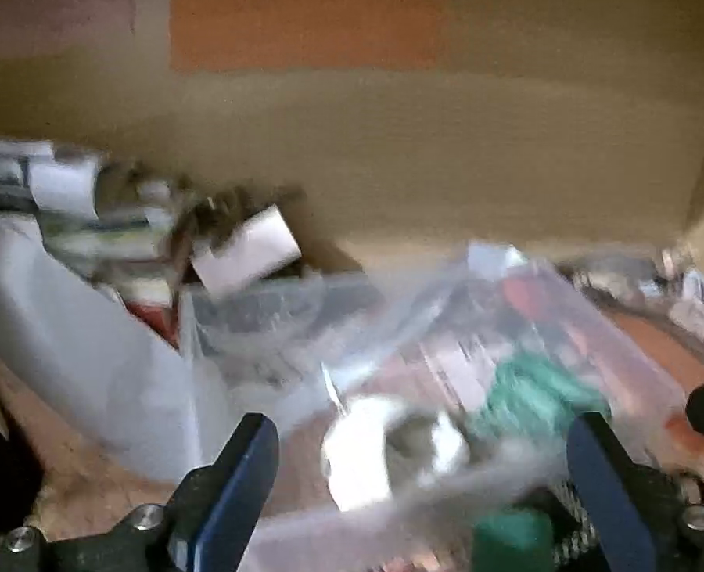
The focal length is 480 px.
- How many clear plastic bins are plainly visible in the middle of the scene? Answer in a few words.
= One bin
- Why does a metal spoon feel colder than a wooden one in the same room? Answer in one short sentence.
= Metal conducts heat away from your hand faster than wood does.
- Seen from the camera, which is farther off, the spot at (374, 452) or the spot at (188, 347)?
= spot at (188, 347)
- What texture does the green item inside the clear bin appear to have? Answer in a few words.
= Crumpled and folded
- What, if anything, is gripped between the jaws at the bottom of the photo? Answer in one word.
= Nothing
